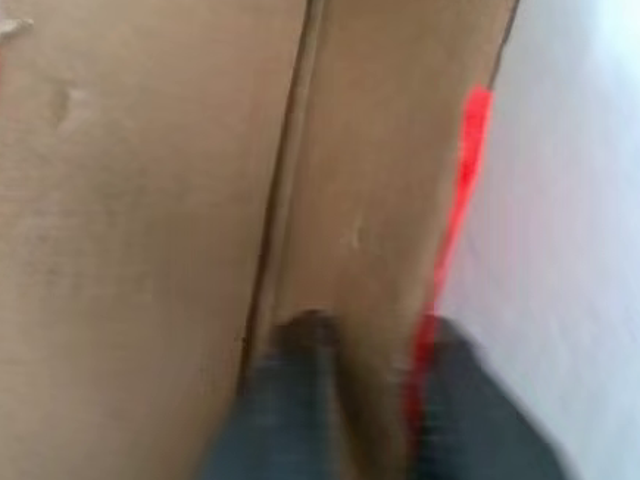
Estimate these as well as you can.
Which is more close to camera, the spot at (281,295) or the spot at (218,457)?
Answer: When the spot at (281,295) and the spot at (218,457) are compared by distance to the camera, the closer is the spot at (218,457).
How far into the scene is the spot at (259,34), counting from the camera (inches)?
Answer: The camera sees the spot at (259,34) at a depth of 4.6 inches.
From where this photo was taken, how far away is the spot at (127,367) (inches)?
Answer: In camera coordinates, the spot at (127,367) has a depth of 3.8 inches.
